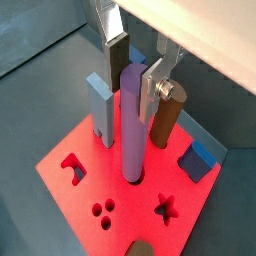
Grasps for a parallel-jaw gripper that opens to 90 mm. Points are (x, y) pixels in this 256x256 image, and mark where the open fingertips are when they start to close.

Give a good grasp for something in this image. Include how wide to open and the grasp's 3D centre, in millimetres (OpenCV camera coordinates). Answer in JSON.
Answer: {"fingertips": [[182, 146], [210, 175]], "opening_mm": 54, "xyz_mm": [118, 40, 259]}

